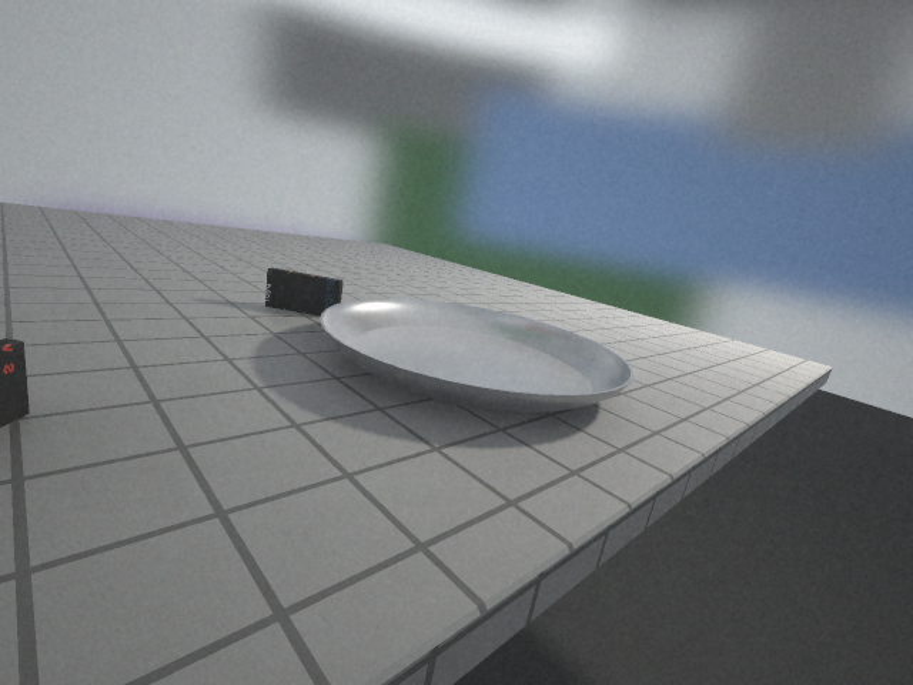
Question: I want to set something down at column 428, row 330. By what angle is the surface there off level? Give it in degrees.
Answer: 2

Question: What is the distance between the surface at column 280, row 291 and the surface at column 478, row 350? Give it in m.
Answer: 0.224

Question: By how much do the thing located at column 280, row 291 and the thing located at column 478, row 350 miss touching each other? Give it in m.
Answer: 0.031

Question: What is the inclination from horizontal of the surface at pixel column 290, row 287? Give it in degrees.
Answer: 90

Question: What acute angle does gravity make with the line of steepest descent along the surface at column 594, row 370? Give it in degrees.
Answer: 56

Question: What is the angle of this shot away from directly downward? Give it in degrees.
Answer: 75

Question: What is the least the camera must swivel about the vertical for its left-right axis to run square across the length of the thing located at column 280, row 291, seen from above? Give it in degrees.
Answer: 90

